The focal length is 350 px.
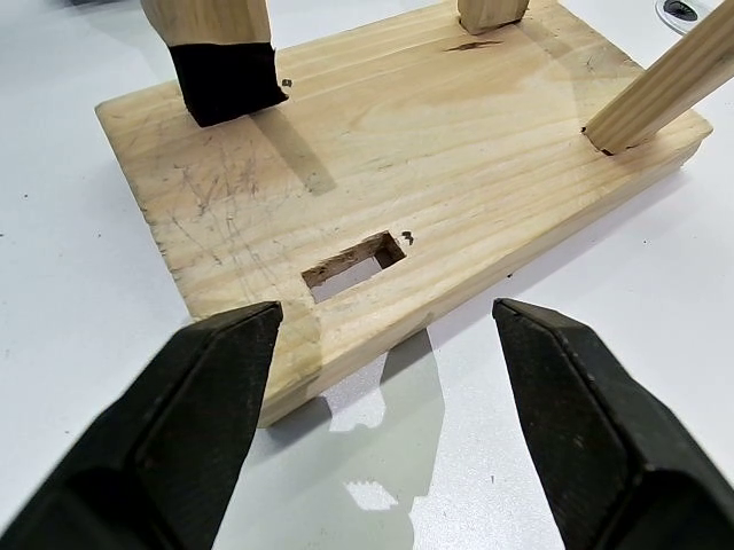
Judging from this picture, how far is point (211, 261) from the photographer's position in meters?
0.124

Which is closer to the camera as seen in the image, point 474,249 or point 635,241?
point 474,249

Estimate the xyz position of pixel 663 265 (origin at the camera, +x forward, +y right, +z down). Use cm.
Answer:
(17.2, 14.0, -1.3)

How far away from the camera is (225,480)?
70 millimetres

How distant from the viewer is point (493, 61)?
0.185m

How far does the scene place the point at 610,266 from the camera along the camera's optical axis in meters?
0.171

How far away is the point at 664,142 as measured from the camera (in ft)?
0.578

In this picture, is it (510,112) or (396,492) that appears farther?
(510,112)

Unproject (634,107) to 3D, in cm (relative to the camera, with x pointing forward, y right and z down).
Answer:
(15.4, 11.3, -8.2)

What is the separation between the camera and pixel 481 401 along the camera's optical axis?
0.449 feet

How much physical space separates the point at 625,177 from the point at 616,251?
0.036m

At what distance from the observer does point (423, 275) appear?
5.07 inches

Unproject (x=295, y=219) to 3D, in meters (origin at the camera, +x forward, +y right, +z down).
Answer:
(0.133, -0.032, -0.028)

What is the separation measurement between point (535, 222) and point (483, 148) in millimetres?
46

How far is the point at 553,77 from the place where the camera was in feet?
0.608

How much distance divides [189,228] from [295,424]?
82mm

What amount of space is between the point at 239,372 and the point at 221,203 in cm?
8.2

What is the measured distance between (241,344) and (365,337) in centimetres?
4.7

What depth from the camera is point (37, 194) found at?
16.0cm

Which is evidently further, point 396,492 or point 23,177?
point 23,177

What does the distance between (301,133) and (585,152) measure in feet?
0.438
